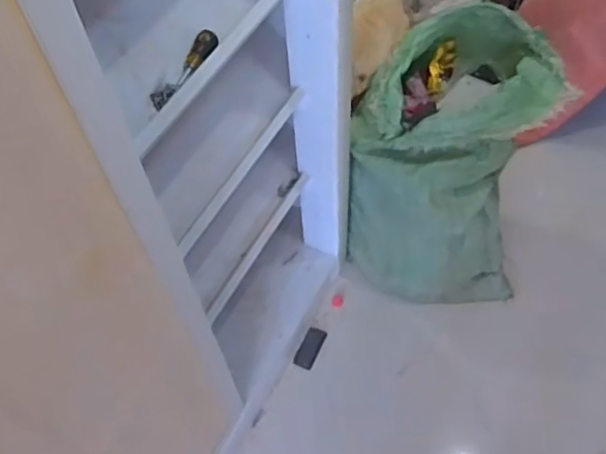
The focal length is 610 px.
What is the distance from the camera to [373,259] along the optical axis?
1.63 m

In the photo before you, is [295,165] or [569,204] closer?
[295,165]

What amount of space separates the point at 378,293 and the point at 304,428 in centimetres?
40.8

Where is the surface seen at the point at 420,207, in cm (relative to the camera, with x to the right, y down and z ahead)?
(27.4, -4.4, 142.4)

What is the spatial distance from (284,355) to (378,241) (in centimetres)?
38.7

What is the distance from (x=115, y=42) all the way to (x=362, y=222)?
34.13 inches

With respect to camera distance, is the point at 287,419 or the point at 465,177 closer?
the point at 465,177

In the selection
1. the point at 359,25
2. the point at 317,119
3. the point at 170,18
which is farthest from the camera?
the point at 359,25

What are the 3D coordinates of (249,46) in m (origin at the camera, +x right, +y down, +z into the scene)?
(-0.101, -0.338, 1.152)

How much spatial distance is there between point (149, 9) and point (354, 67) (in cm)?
65.3

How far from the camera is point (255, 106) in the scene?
118.4 cm

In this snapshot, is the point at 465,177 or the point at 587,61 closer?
the point at 465,177

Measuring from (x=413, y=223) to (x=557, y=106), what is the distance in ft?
1.35

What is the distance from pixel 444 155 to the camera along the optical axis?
1.31 m

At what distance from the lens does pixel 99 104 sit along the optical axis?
583mm

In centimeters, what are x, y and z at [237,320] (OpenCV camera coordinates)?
(-16.5, 23.7, 154.7)

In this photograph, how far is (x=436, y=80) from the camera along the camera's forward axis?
1444mm

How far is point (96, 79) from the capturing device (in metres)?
0.57

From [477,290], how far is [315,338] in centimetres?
45.3

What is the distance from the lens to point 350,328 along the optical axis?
1.66 metres

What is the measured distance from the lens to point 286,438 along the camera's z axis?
1.57 meters

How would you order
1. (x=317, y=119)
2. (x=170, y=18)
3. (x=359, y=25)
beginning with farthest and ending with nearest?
(x=359, y=25) > (x=317, y=119) > (x=170, y=18)

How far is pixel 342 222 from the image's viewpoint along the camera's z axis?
5.256 ft
